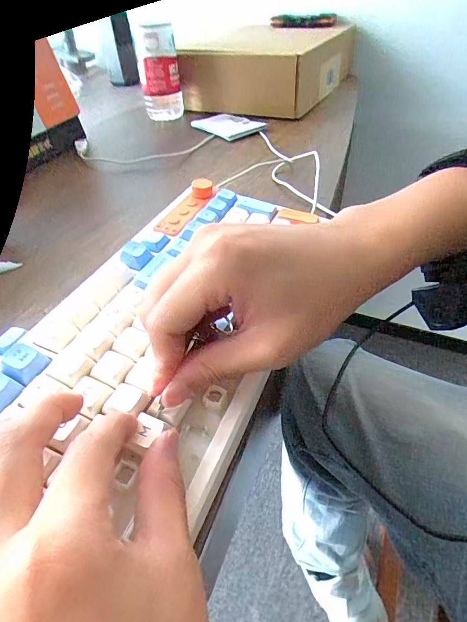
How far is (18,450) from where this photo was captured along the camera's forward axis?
120 millimetres

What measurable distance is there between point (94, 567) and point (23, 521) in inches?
1.11

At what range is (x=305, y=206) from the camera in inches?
15.08

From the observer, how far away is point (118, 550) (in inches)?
4.01

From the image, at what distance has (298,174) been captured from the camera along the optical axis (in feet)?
1.414

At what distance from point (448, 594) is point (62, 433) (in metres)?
0.364

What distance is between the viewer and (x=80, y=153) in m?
0.503

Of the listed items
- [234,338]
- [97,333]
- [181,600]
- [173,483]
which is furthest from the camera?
[97,333]

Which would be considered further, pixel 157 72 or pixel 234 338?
pixel 157 72

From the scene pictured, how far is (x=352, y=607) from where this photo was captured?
56.1cm

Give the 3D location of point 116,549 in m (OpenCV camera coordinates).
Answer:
(-0.033, 0.067, 0.101)

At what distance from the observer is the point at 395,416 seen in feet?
1.280

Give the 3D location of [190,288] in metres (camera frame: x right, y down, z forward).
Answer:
(-0.018, -0.009, 0.149)

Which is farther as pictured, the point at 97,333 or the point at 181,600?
the point at 97,333

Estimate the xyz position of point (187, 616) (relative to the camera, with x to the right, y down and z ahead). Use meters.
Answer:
(-0.014, 0.091, 0.108)

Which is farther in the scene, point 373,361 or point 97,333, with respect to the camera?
point 373,361

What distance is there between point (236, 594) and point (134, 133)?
89.1 centimetres

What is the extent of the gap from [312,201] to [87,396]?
0.295 meters

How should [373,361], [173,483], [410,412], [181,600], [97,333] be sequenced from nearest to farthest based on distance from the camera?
[181,600] < [173,483] < [97,333] < [410,412] < [373,361]

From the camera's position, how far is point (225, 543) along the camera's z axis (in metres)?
0.801

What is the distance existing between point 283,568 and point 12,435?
838 millimetres

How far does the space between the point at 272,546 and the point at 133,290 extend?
786 mm

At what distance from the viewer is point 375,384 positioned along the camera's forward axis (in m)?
0.422
